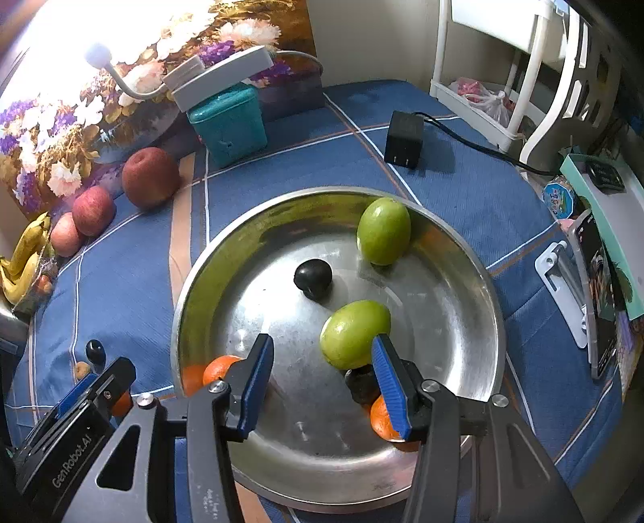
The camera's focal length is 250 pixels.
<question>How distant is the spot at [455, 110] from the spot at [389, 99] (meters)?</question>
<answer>It's about 0.156 m.</answer>
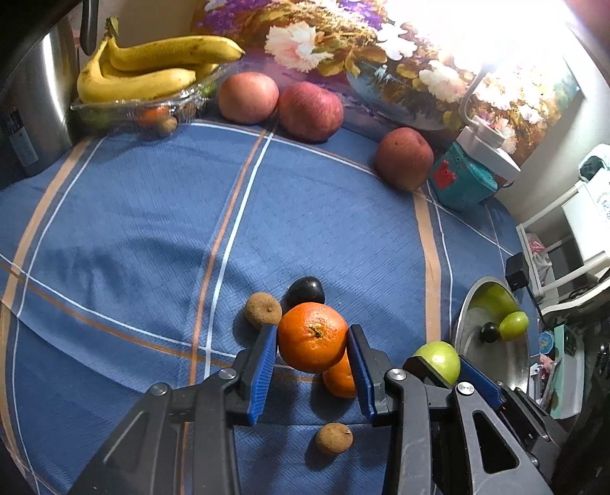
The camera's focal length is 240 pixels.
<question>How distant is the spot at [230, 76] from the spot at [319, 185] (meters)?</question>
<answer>It's about 0.176 m.</answer>
